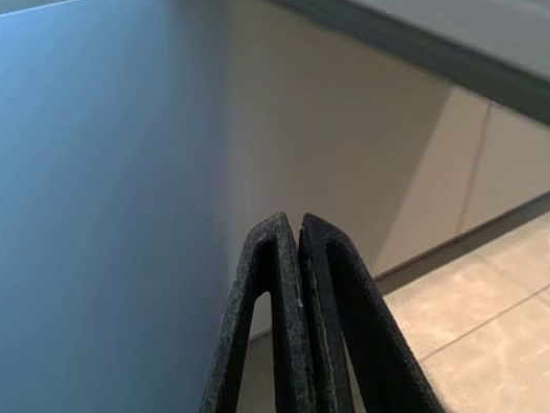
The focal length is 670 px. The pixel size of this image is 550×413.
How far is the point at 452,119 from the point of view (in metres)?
1.242

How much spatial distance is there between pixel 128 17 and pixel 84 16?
46mm

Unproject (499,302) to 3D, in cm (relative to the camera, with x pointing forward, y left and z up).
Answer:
(142.0, -46.2, -20.0)

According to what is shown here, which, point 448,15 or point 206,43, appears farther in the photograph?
point 206,43

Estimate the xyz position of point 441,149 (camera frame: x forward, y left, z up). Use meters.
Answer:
(1.264, -0.299, 0.102)

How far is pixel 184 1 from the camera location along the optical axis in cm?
71.4

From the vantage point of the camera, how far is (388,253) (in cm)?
133.1

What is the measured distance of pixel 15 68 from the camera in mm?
634

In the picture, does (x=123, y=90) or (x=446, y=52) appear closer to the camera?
(x=446, y=52)

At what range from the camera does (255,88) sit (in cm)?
85.4

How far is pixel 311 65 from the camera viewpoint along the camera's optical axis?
0.930 meters

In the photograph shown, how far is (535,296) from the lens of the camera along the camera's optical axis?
1435 millimetres

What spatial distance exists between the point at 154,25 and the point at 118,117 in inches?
4.04

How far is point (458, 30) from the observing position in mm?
453

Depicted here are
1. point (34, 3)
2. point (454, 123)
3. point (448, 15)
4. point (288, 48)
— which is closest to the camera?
point (448, 15)

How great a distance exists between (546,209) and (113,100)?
4.136 ft

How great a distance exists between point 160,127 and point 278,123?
22.2 centimetres

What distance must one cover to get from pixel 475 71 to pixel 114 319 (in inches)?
22.95

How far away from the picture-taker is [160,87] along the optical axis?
74.4 centimetres

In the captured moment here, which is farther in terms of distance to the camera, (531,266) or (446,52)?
(531,266)

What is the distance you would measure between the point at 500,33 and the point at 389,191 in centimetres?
80.6

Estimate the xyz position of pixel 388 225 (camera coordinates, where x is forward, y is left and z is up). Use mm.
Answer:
(1285, -208, -37)

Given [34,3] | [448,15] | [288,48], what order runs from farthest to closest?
[288,48] > [34,3] > [448,15]
